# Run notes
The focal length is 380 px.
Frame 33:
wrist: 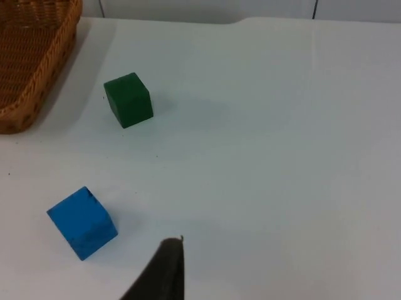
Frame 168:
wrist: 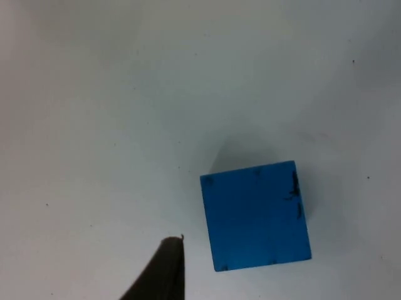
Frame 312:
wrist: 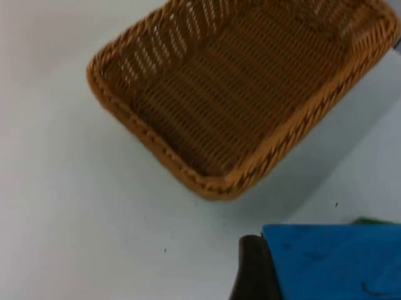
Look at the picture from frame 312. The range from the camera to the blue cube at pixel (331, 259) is 10.6cm.
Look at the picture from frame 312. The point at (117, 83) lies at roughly 38.6cm from the camera.
